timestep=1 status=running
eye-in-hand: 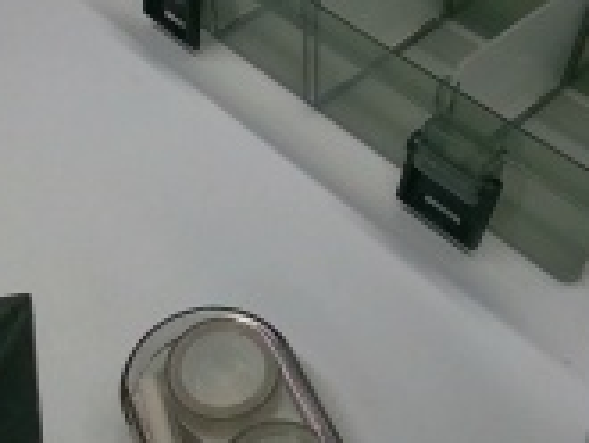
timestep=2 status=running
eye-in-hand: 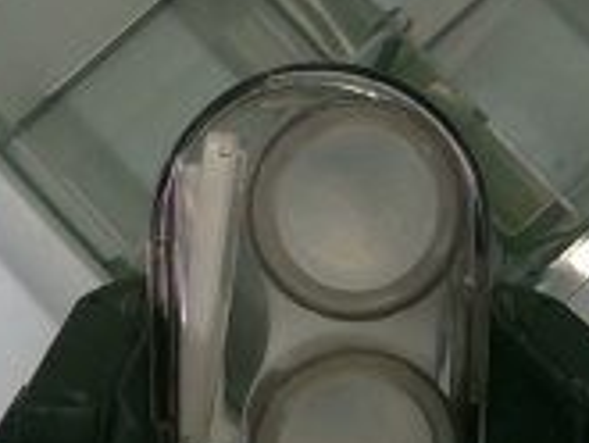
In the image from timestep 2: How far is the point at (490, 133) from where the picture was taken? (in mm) Approximately 138 millimeters.
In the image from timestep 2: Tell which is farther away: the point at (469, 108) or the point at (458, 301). The point at (469, 108), by depth.
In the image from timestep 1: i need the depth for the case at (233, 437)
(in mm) Looks like 163 millimeters.
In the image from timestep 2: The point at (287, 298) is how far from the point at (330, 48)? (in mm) ~105 millimeters
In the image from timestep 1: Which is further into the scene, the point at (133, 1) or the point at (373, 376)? I'd go with the point at (133, 1).
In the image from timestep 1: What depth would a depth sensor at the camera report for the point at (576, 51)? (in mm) Looks like 239 millimeters.
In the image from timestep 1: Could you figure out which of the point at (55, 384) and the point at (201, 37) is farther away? My answer is the point at (201, 37).
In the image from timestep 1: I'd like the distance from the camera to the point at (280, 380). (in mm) The point at (280, 380) sits about 170 millimeters away.
